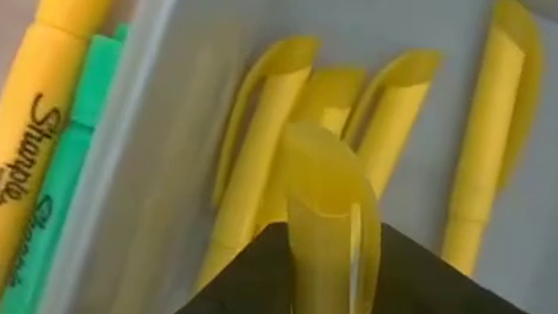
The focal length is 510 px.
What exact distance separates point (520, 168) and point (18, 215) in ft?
0.46

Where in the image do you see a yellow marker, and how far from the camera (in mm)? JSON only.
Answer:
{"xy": [324, 212], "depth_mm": 96}

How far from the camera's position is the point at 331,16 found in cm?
14.7

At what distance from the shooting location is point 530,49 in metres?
0.14

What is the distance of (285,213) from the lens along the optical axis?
0.14 meters

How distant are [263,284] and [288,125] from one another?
72mm

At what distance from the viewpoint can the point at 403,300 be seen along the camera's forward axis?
80 millimetres

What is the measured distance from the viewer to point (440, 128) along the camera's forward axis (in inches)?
5.88

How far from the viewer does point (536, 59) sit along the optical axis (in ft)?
0.47

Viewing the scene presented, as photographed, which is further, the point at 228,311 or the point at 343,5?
the point at 343,5

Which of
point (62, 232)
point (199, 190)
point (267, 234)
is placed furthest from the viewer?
point (199, 190)

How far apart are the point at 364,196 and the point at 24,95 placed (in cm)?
8.8

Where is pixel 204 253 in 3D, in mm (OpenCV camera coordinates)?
(-22, 28, 151)

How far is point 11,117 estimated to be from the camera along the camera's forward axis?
12.8cm

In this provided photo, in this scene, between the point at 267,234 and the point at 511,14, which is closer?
the point at 267,234

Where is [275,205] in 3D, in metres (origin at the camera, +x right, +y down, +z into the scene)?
(-0.001, 0.014, 0.144)

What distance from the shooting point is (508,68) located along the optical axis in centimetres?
14.3

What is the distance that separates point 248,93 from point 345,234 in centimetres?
6.4
